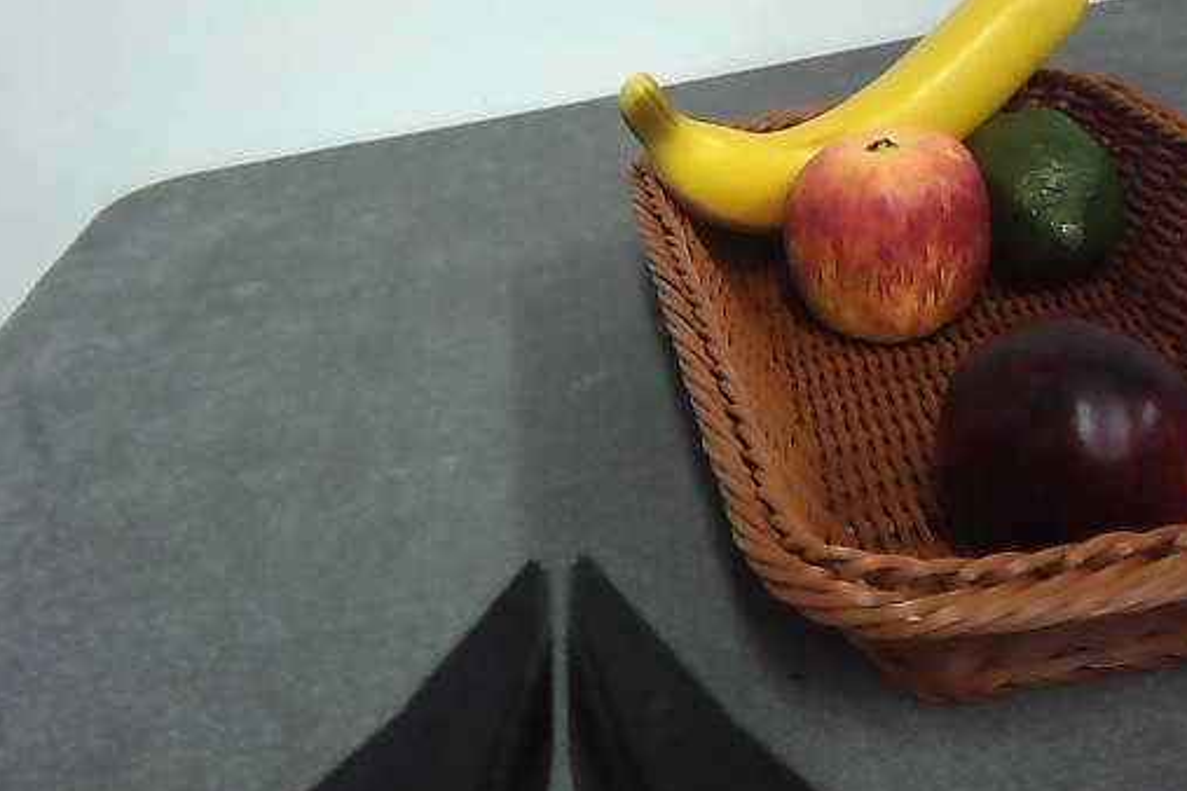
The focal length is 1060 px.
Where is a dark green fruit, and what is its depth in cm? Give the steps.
Pixel: (1047, 193)
Opposite edges: (1033, 105), (1071, 281)
Size in the image = √((1071 - 1033)² + (281 - 105)²) = 180 px
True size ≈ 6.8 cm
Distance from the camera = focal length × true size / size in the image = 1060 × 6.8 / 180 = 40.0 cm
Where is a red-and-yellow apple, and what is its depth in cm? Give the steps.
Pixel: (888, 232)
Opposite edges: (886, 132), (886, 342)
Size in the image = 342 - 132 = 210 px
True size ≈ 7.2 cm
Distance from the camera = focal length × true size / size in the image = 1060 × 7.2 / 210 = 36.3 cm
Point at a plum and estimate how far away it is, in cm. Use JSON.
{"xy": [1075, 436], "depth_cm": 24.7}
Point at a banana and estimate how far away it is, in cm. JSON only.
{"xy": [895, 90], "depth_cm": 41.4}
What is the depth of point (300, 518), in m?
0.372
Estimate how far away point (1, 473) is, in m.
0.432
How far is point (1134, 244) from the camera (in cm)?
38.0
